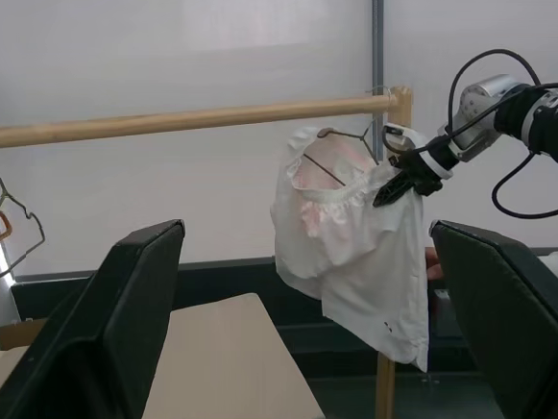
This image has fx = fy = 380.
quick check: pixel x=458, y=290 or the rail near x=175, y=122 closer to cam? Looks like pixel x=458, y=290.
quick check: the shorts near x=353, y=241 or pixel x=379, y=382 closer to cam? Looks like the shorts near x=353, y=241.
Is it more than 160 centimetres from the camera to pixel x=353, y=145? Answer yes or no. No.
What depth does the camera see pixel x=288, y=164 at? It's 66.4 centimetres away.
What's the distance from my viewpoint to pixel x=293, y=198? I'd say 65.2 centimetres.
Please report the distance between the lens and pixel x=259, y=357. It's 53.2 centimetres away.
